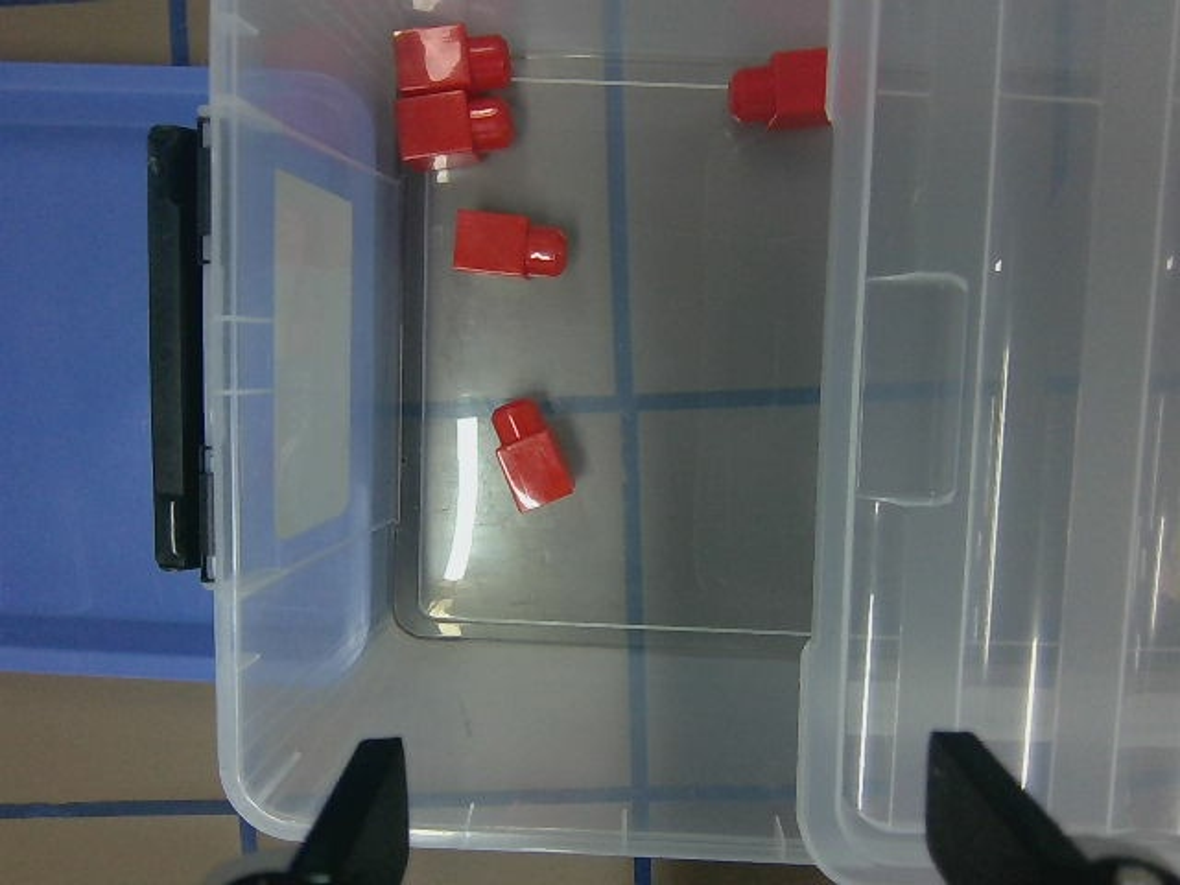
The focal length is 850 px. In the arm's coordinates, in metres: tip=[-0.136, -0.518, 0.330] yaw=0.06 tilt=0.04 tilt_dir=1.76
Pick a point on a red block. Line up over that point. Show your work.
Red block: at (535, 469)
Going straight down, the gripper lands at: (625, 504)
Error right in the image ≈ -0.048 m
Error up in the image ≈ 0.025 m
Image right, in the arm's axes = (cos(yaw), sin(yaw)) = (cos(0.06), sin(0.06)) = (0.998, 0.060)
Image up, in the arm's axes = (-sin(yaw), cos(yaw)) = (-0.060, 0.998)
Move = error right × image right + error up × image up = -0.048 × (0.998, 0.060) + 0.025 × (-0.060, 0.998) = (-0.049, 0.022) m
New position = tip + move = (-0.136, -0.518) + (-0.049, 0.022) = (-0.185, -0.496) m
Distance to move = √((-0.049)² + 0.022²) = 0.054 m
Lined up before the move (within 0.02 m)? 0.054 ≥ 0.02, so no
